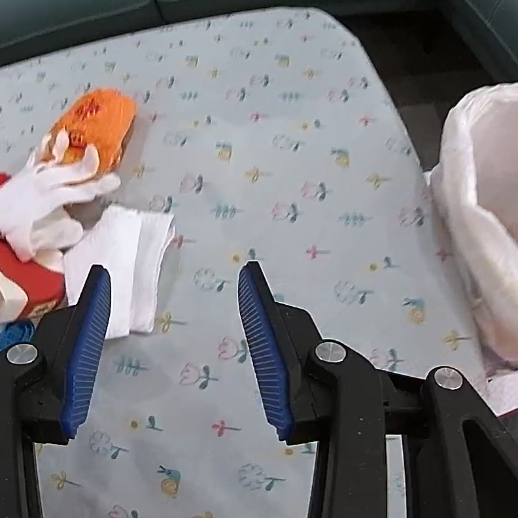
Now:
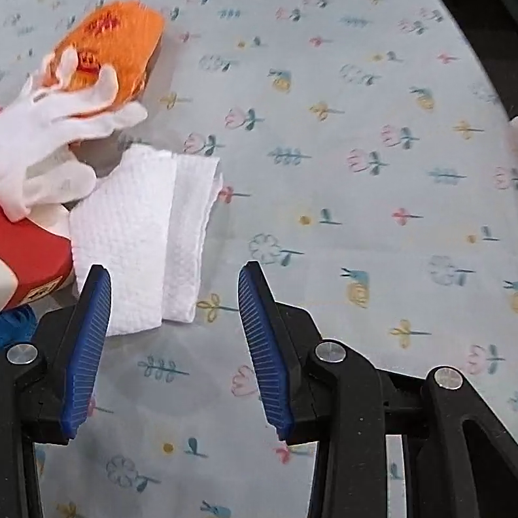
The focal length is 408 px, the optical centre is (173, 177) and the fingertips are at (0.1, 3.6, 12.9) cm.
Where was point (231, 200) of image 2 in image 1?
[181, 245]
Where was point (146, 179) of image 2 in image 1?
[119, 230]
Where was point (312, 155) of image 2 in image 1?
[244, 209]
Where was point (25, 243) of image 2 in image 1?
[32, 276]
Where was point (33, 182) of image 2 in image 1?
[37, 233]
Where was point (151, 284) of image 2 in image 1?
[122, 305]
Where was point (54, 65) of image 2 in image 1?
[51, 144]
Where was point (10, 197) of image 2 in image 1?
[20, 244]
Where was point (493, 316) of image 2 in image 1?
[392, 327]
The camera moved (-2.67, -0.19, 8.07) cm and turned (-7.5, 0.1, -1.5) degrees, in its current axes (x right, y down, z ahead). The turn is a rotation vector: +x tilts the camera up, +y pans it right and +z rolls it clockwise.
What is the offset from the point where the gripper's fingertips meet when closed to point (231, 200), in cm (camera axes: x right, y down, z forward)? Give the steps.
Match in image 1: (181, 245)
Lens distortion: small
With the camera's turn undone = (181, 245) rotated by (7.5, -0.1, 1.5) degrees = (179, 191)
Shift in x = 179 - 231 = -52 px
Pixels from centre = 179 - 173 = 6 px
Depth = (focal length · move right - pixels from centre · move ahead) / shift = (408 · (-2.67) - 6 · 8.07) / (-52) = (-1089.36 - 48.42) / (-52) = -1137.78 / (-52) = 21.9 cm
Right of the camera = (x - centre x) · depth / focal length = (231 - 173) · 21.9 / 408 = 3.1 cm
Down from the camera = (y - centre y) · depth / focal length = (200 - 177) · 21.9 / 408 = 1.2 cm
Offset = (right, down, depth) - fingertips = (3.1, 1.2, 21.9) - (0.1, 3.6, 12.9) = (3.0, -2.4, 9.0) cm
If I closed now, would that point be between the fingertips? no
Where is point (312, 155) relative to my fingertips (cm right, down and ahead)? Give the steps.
Match in image 1: (244, 209)
Lens distortion: too large to triangulate
Estimated depth ≈ 22.3 cm
Right of the camera ≈ 7.9 cm
Down from the camera ≈ -1.2 cm
Offset = (right, down, depth) - fingertips = (7.9, -1.2, 22.3) - (0.1, 3.6, 12.9) = (7.8, -4.8, 9.4) cm
If I closed now, would that point be between the fingertips? no
